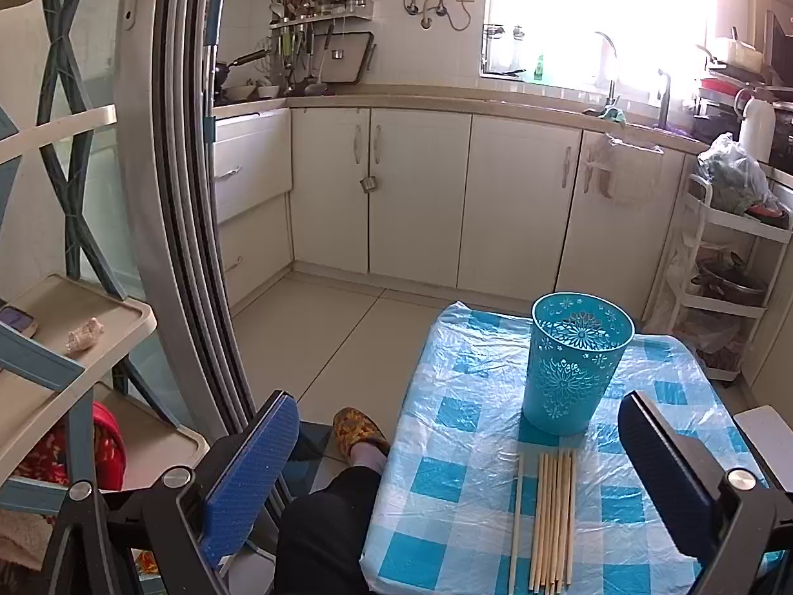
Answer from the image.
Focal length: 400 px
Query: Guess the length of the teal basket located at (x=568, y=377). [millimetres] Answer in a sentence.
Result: It comes to about 192 millimetres.
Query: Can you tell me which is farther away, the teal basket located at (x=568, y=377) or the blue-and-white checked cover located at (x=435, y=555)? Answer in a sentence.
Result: The teal basket is more distant.
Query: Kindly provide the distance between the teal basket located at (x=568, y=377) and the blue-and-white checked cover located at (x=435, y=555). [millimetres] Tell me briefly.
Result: Straight line: 247 millimetres.
